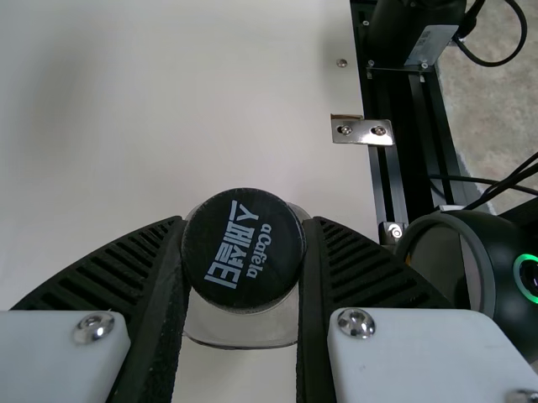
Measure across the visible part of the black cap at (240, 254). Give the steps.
Real size ≈ 4.0 cm
Endpoints: (226, 309), (258, 190)
Size in pixels = √((258 − 226)² + (309 − 190)²) = 123 px
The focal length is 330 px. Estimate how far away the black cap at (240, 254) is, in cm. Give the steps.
Distance = focal length × real size / size in pixels = 330 × 4.0 / 123 = 10.7 cm
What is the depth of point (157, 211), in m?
0.320
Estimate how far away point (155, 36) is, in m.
0.401
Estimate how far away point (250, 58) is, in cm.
39.9
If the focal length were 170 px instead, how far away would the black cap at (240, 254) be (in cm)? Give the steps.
Distance = focal length × real size / size in pixels = 170 × 4.0 / 123 = 5.5 cm
